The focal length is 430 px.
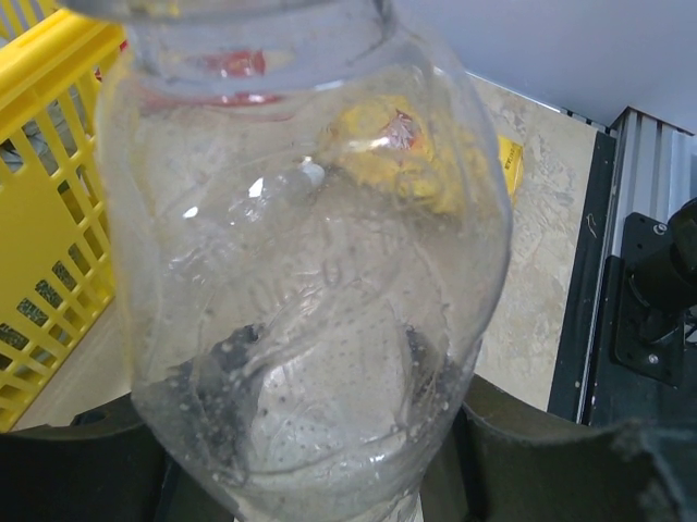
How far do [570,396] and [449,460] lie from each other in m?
0.377

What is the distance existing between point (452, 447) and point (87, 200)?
0.921ft

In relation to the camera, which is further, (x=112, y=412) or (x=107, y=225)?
(x=107, y=225)

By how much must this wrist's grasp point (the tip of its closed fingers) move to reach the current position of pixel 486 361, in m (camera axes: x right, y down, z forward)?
(0.132, 0.068, 0.253)

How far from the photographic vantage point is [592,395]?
1.305ft

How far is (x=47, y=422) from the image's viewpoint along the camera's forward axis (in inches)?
12.78

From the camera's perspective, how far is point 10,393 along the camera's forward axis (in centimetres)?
28.9

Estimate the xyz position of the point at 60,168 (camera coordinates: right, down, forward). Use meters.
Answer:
(-0.165, -0.054, 0.234)

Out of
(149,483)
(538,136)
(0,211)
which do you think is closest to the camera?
(149,483)

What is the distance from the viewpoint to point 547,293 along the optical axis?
1.468 ft

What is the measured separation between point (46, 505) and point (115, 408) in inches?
1.25

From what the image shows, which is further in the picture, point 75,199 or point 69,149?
point 75,199

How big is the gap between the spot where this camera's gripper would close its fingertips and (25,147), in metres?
0.182

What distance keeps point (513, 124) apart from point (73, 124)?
0.506 metres

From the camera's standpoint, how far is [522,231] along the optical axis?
0.481 metres

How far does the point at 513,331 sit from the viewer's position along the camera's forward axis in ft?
1.379

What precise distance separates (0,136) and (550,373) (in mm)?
438

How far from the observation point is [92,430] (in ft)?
0.208

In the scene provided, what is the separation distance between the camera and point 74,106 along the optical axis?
225mm

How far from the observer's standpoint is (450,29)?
60.2cm

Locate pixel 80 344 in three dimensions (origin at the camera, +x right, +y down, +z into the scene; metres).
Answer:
(-0.232, 0.067, 0.353)

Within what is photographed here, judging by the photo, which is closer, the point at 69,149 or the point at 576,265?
the point at 69,149

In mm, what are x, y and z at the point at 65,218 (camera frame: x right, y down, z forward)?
(-178, -29, 259)

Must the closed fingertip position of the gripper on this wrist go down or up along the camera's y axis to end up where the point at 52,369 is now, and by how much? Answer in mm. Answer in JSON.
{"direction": "down", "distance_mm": 57}

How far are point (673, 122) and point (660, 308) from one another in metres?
0.319

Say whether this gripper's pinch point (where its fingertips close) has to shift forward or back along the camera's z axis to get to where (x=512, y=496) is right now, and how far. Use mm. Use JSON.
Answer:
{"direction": "back", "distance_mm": 94}

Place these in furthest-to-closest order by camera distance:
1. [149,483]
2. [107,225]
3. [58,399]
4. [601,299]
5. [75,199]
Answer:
[601,299], [58,399], [107,225], [75,199], [149,483]
